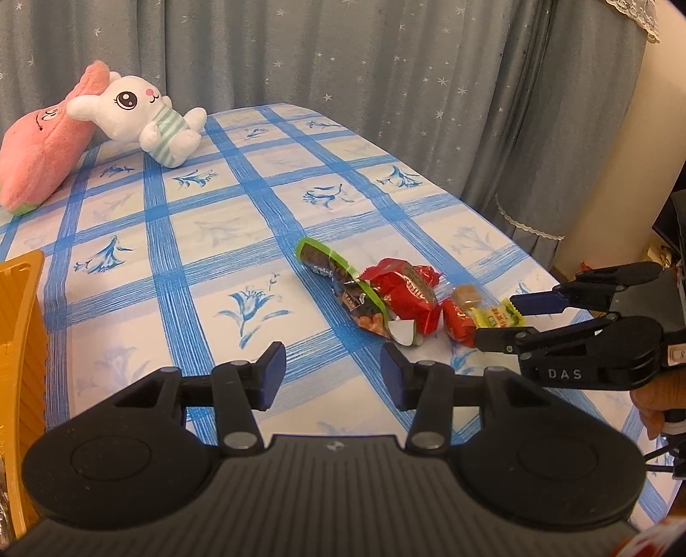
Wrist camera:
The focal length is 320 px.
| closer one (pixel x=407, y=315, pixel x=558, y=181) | pixel x=407, y=315 |
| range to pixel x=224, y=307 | 0.233 meters |
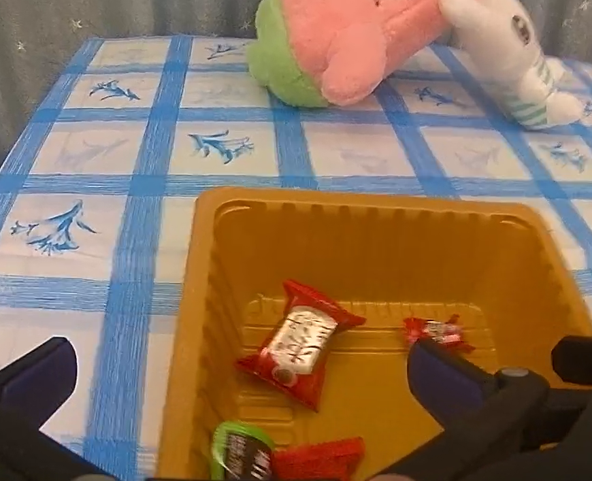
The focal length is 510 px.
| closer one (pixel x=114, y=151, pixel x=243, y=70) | pixel x=114, y=151 |
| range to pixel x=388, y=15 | 0.437 meters |
